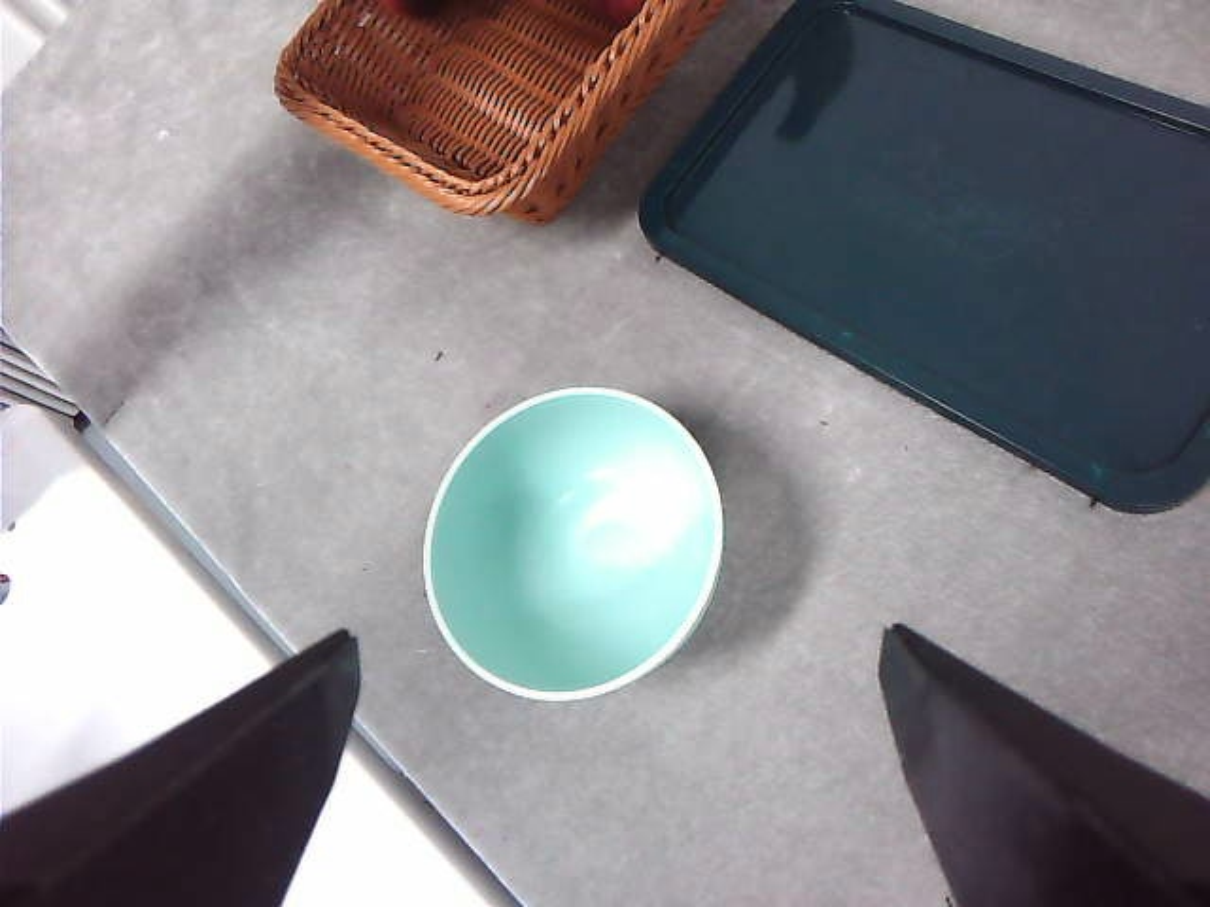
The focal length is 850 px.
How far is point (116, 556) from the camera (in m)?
0.458
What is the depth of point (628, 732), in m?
0.343
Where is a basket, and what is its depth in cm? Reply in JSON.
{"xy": [484, 93], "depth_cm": 47.3}
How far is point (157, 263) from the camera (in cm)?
52.6
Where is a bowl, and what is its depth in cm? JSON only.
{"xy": [571, 541], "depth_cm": 37.4}
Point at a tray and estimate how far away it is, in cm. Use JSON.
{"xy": [948, 227], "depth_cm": 36.5}
